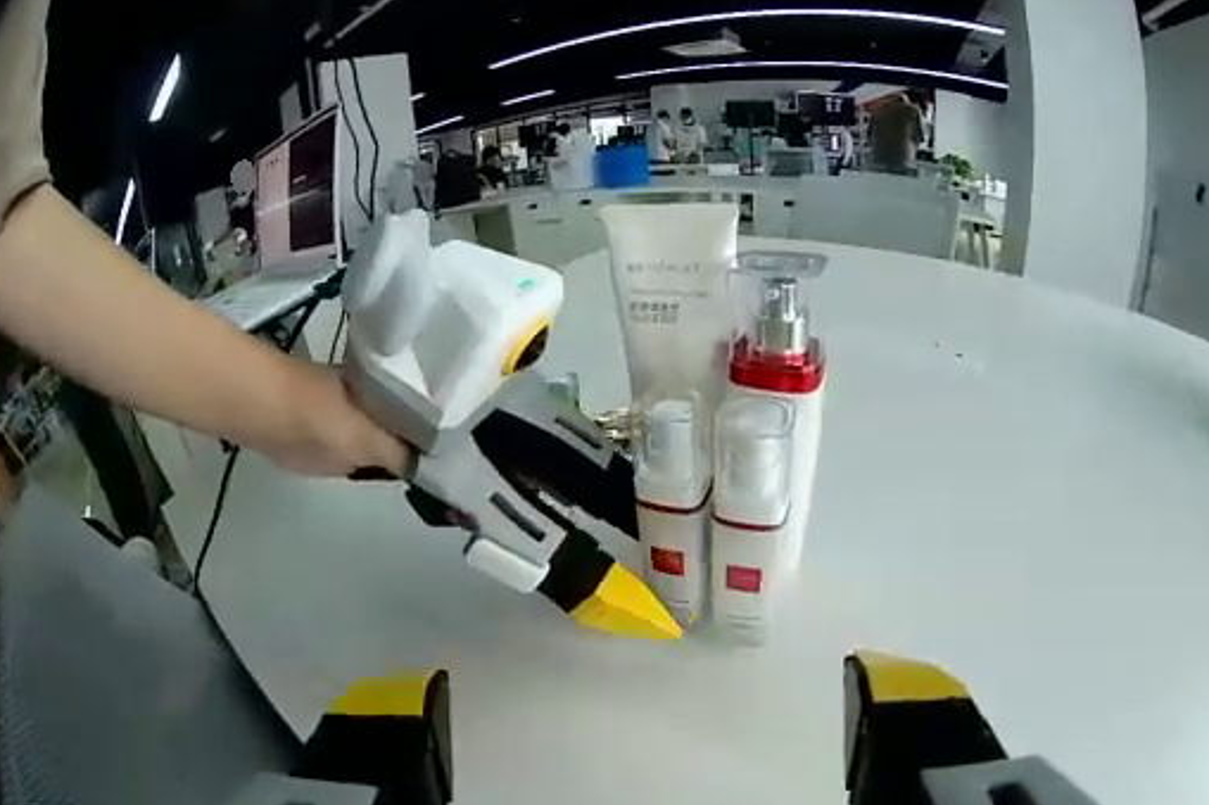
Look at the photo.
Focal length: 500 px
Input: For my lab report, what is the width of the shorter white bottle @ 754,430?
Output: About 2.7 cm, judging by the image.
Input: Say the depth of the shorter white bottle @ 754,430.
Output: The camera is 16.8 cm from the shorter white bottle @ 754,430.
